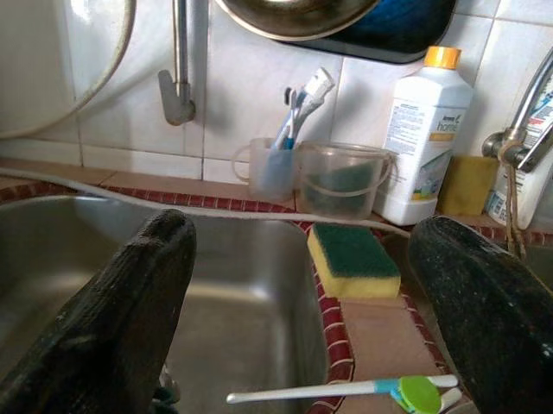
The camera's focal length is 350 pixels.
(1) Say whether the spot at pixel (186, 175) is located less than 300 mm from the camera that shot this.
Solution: Nope.
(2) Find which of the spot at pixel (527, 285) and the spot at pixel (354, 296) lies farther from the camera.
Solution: The spot at pixel (354, 296).
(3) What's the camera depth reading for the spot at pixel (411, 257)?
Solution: 102 mm.
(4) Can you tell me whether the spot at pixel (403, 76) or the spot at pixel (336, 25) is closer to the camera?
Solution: The spot at pixel (336, 25).
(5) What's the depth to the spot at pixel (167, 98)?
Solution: 434 mm.
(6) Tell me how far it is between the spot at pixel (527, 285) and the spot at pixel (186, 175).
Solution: 521 mm.
